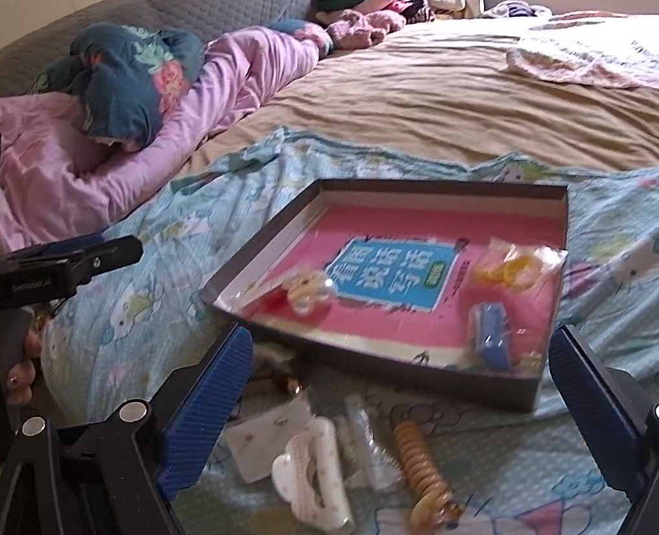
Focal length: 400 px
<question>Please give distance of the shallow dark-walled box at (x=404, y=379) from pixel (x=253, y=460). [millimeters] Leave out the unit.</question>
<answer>116</answer>
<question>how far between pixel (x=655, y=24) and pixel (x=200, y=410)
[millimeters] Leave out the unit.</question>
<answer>1588</answer>
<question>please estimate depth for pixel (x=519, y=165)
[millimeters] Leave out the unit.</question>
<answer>410</answer>
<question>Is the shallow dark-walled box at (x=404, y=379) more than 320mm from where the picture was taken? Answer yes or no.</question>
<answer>No.</answer>
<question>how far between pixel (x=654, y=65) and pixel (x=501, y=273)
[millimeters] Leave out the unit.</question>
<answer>779</answer>
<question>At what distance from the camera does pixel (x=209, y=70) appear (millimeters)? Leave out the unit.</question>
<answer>916</answer>
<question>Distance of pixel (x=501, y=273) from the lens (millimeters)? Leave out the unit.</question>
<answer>283</answer>
